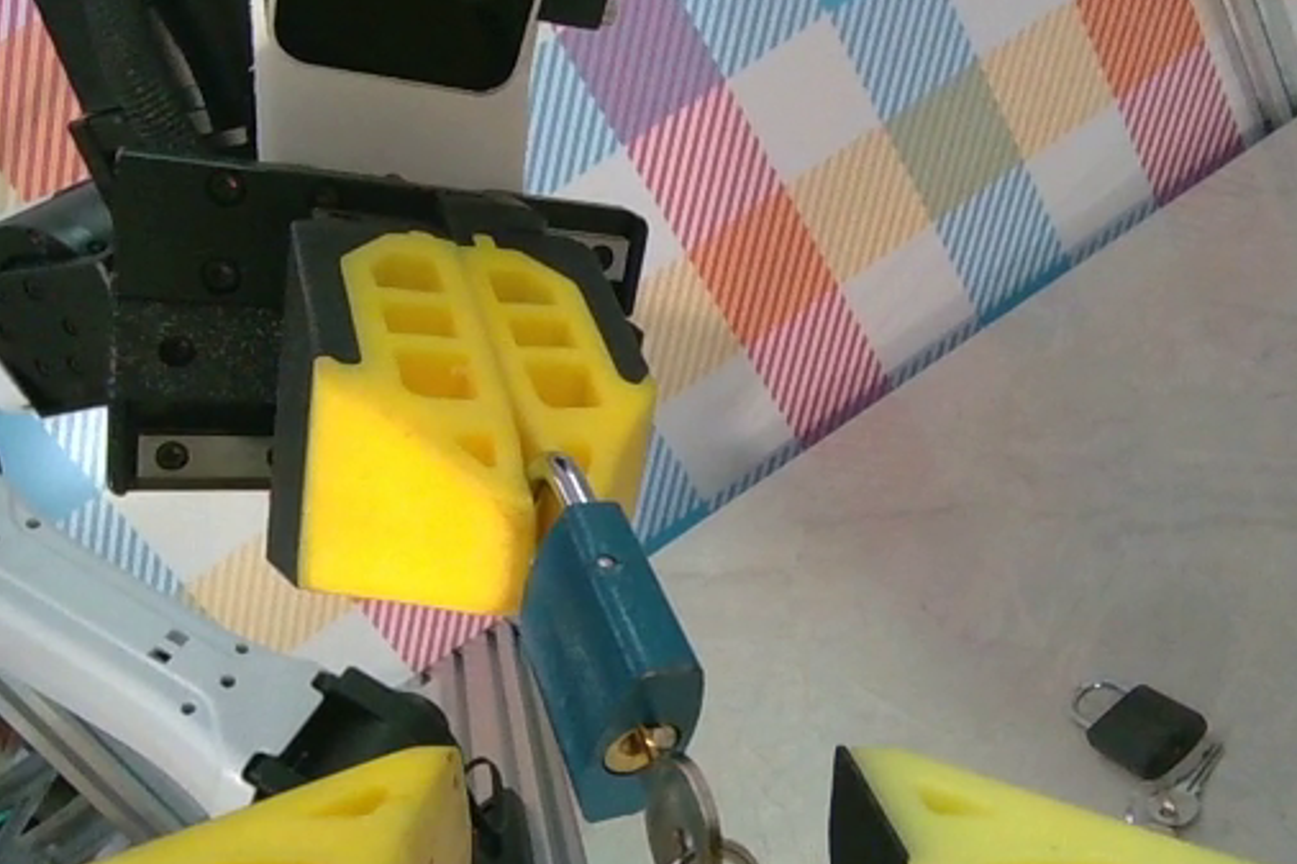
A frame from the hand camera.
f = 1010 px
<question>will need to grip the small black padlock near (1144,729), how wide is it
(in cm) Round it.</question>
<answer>Around 3 cm across.</answer>
